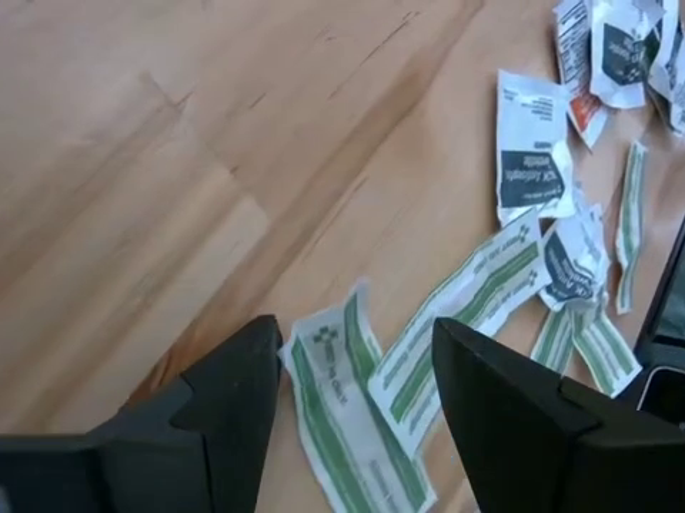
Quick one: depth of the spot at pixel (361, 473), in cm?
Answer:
11.1
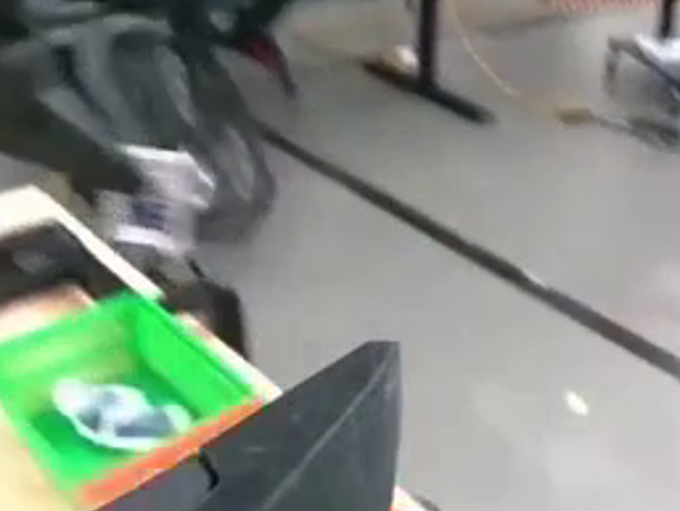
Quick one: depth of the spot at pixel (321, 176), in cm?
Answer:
283.8
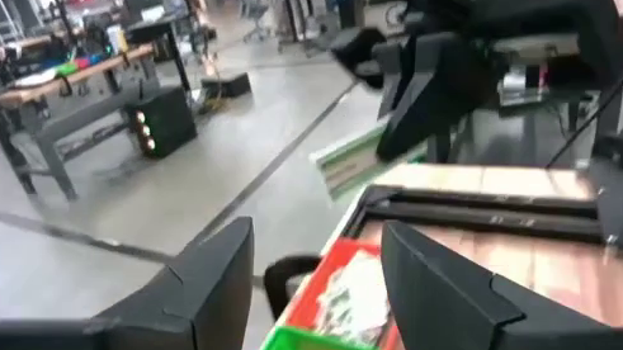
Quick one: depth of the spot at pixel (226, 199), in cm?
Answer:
256.5
